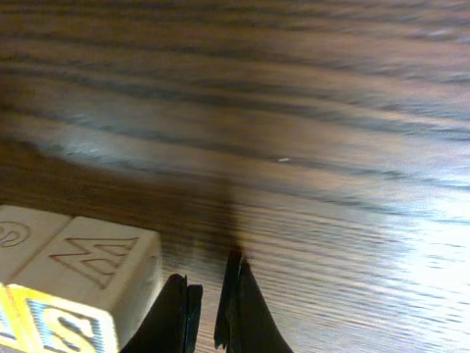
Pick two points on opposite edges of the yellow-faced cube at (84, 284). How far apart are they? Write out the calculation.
Actual size ≈ 4.1 cm
Edge pixels: (10, 284), (159, 284)
Apparent size = 159 - 10 = 149 px
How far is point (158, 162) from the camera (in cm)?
8.6
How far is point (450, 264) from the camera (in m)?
0.075
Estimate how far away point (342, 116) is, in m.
0.067
